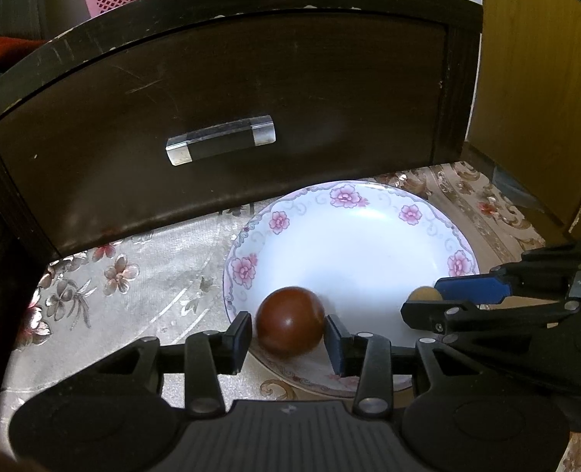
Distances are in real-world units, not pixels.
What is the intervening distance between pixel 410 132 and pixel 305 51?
0.137 meters

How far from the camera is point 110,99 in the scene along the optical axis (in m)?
0.177

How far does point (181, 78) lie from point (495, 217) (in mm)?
316

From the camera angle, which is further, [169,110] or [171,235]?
[171,235]

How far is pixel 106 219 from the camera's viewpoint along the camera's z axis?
24.6 cm

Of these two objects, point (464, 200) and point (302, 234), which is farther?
point (464, 200)

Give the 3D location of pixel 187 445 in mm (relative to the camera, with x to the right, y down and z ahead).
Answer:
(-21, 42, 44)

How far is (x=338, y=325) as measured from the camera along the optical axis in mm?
123

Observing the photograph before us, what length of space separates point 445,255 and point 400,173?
122mm

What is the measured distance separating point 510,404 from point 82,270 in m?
0.331

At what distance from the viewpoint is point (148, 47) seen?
0.523 ft

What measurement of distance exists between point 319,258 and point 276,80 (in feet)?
0.485

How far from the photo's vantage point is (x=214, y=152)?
21.8 cm

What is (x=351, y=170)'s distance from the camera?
28.0 cm

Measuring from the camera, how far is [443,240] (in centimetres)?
20.0

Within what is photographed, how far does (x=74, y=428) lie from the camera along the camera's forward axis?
38mm

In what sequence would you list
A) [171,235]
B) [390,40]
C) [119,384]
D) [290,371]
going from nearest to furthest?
[119,384]
[290,371]
[390,40]
[171,235]

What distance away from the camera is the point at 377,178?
28.5 centimetres

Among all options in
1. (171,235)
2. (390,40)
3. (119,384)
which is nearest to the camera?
(119,384)

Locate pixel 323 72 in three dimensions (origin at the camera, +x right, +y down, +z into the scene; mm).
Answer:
(27, -135, 209)

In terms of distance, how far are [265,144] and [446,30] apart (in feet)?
0.701

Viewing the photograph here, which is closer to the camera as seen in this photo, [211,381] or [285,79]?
[211,381]

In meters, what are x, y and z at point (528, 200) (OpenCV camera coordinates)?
(0.625, -0.104, 0.558)
